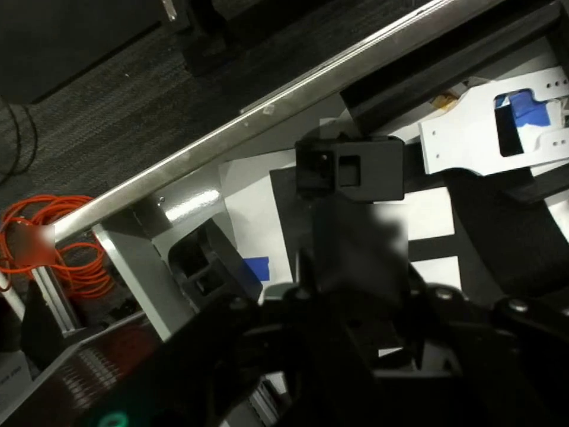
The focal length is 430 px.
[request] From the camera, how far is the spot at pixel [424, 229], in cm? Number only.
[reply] 37.9
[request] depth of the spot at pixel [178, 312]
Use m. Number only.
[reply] 0.401
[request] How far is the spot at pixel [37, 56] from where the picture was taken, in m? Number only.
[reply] 0.351
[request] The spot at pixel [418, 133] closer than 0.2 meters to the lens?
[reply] no
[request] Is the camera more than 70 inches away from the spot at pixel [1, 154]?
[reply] no
